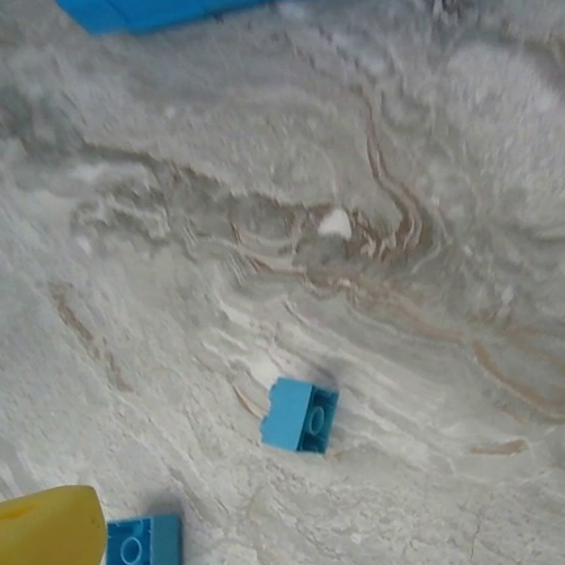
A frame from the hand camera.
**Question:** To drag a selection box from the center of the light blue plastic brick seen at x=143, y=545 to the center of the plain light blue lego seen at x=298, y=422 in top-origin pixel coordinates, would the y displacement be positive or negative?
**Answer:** negative

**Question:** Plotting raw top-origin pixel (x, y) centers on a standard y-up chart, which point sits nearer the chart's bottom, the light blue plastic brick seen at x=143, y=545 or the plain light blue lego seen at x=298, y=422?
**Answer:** the plain light blue lego

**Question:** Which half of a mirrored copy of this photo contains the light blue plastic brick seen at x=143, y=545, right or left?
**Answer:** right

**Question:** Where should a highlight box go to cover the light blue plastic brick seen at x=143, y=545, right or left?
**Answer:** left

